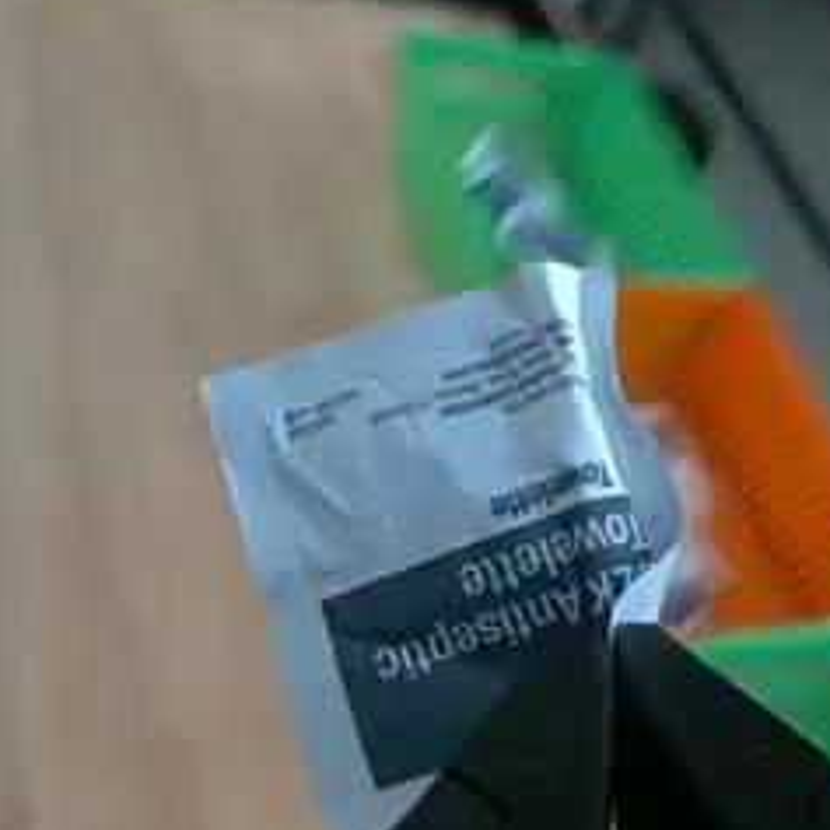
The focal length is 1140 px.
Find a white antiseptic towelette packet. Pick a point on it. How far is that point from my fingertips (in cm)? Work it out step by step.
Where the fingertips would meet: at (622, 666), depth ≈ 10.9 cm
White antiseptic towelette packet: at (446, 478), depth ≈ 11.3 cm
Forward = object depth − fingertip depth = 11.3 − 10.9 = 0.4 cm
Right of the fingertips ≈ -1.7 cm
Down from the fingertips ≈ -1.8 cm
Distance = √(forward² + right² + down²) = √(0.4² + (-1.7)² + (-1.8)²) = 2.5 cm
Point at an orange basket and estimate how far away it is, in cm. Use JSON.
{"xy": [814, 555], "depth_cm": 40.9}
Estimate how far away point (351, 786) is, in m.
0.109
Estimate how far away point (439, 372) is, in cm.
11.7
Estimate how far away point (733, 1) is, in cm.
287.2
